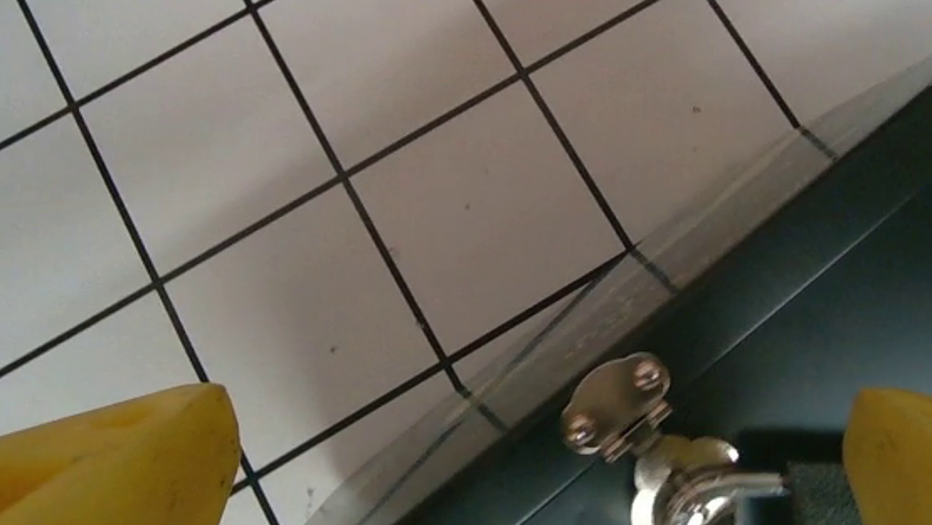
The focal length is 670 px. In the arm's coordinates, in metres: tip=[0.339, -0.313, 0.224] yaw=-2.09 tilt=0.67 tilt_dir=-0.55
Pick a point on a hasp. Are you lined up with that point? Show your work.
Hasp: at (618, 401)
Where the gripper would land, going straight down: (535, 391)
Offset right in the picture ≈ 0.016 m
Offset up in the picture ≈ -0.001 m
Picture right, in the arm's axes = (cos(yaw), sin(yaw)) = (cos(-2.09), sin(-2.09)) = (-0.496, -0.868)
Picture up, in the arm's axes = (-sin(yaw), cos(yaw)) = (0.868, -0.496)
Move = offset right × picture right + offset up × picture up = 0.016 × (-0.496, -0.868) + (-0.001) × (0.868, -0.496) = (-0.009, -0.013) m
Goal = tip + move = (0.339, -0.313) + (-0.009, -0.013) = (0.330, -0.326) m
Distance to move = √((-0.009)² + (-0.013)²) = 0.016 m
Lined up (within 0.02 m)? 0.016 < 0.02, so yes
